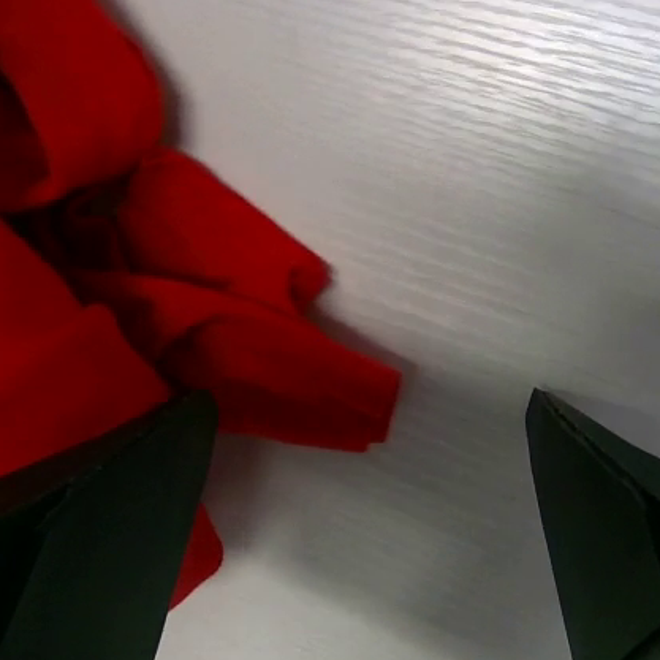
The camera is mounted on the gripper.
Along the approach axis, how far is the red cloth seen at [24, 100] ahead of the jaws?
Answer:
Around 38 mm.
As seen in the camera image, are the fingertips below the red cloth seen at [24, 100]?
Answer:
Yes.
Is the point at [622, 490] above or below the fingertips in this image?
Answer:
Below.
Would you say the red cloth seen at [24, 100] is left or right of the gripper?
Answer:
Left.
